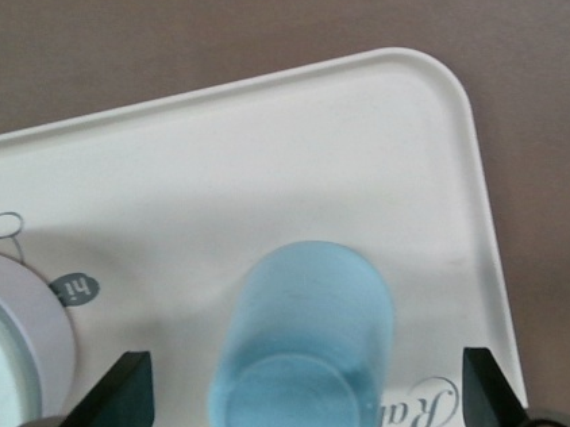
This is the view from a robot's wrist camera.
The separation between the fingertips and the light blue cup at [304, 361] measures 0.5 in.
